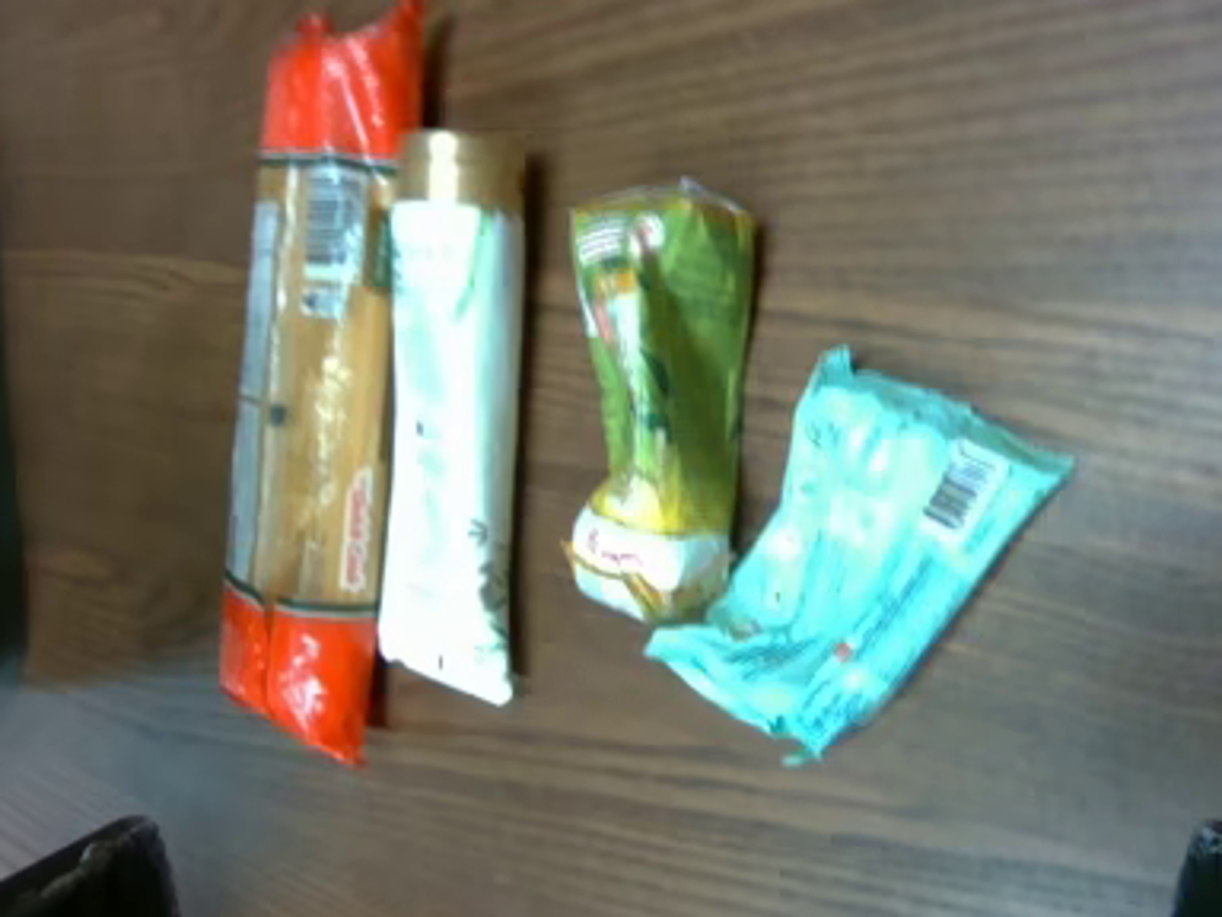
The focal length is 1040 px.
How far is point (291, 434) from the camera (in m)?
0.421
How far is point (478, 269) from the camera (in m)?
0.373
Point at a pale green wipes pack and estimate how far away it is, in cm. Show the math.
Pixel: (914, 482)
Edges: (757, 725), (954, 401)
Size in pixels = sqrt((954 - 757)^2 + (725 - 401)^2) = 379 px
Physical size ≈ 11.8 cm
Distance = focal length * physical size / size in pixels = 1040 * 11.8 / 379 = 32.4 cm
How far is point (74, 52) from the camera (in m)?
0.549
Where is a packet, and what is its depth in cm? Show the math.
Pixel: (660, 237)
Edges: (656, 619), (664, 189)
Size in pixels = sqrt((664 - 656)^2 + (619 - 189)^2) = 430 px
Physical size ≈ 13.7 cm
Distance = focal length * physical size / size in pixels = 1040 * 13.7 / 430 = 33.1 cm
